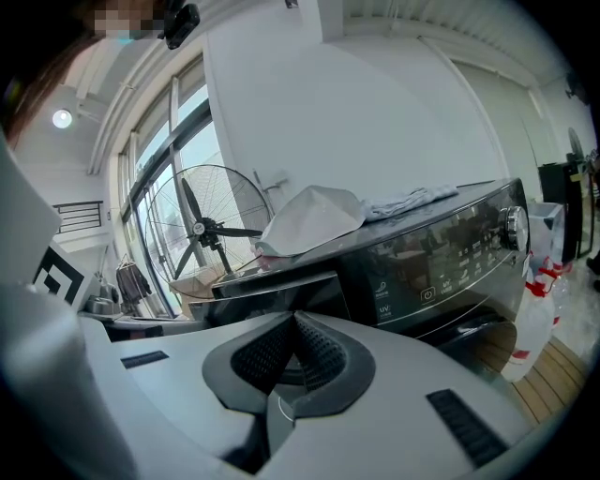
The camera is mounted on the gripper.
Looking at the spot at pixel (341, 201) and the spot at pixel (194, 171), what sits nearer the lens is the spot at pixel (341, 201).
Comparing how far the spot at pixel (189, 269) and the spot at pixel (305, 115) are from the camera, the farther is the spot at pixel (189, 269).
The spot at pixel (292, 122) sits 30 inches from the camera.
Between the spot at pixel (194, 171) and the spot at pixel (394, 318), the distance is 40 inches.
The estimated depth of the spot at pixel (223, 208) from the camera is 33 inches.
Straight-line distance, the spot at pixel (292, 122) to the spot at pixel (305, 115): 4 inches.
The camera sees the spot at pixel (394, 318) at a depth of 5 inches.
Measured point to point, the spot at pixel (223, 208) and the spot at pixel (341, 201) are 32 inches apart.
